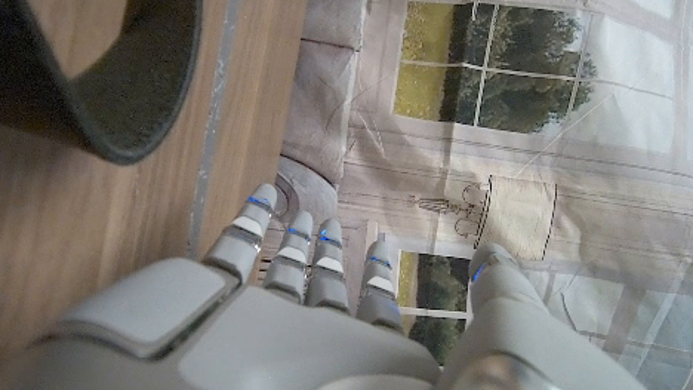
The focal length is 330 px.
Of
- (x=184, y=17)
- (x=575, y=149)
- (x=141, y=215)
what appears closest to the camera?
(x=184, y=17)

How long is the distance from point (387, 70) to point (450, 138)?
134 mm

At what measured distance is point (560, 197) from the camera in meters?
0.506

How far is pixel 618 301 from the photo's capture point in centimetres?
51.0

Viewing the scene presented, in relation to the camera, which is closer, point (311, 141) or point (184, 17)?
point (184, 17)

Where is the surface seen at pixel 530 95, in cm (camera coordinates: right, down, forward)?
(27.0, -13.2, 49.7)

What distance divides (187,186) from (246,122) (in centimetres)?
11.4

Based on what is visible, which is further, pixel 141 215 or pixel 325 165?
pixel 325 165

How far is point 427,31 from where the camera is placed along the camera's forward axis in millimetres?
512

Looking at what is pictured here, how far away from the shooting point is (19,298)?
0.320 ft

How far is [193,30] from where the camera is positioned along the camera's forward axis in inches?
4.80

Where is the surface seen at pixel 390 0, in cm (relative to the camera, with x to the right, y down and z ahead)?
(6.5, -26.3, 52.1)

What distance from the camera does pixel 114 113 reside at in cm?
10.0

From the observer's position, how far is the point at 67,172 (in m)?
0.111

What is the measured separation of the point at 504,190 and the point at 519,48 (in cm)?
18.7

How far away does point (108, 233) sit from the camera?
0.444 ft

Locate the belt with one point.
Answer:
[64, 58]

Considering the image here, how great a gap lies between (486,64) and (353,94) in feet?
0.646
